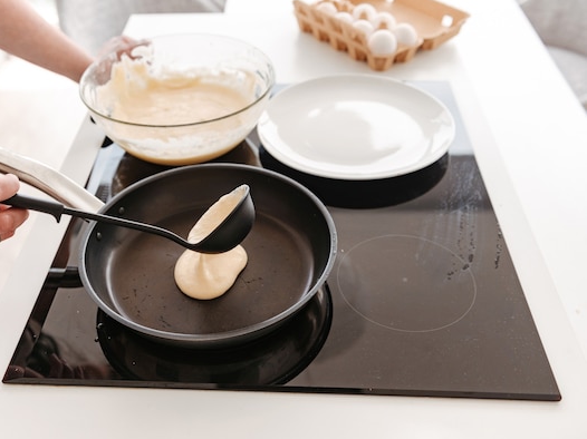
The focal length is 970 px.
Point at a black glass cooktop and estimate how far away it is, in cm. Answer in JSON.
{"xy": [356, 323], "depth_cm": 99.4}
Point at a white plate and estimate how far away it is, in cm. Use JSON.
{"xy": [355, 128], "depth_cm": 129.9}
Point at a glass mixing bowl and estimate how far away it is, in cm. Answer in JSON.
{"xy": [179, 96], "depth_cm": 133.9}
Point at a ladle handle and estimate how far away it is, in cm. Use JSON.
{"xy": [57, 210], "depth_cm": 98.3}
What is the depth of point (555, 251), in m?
1.078
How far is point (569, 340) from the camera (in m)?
0.966
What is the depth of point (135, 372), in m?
0.960
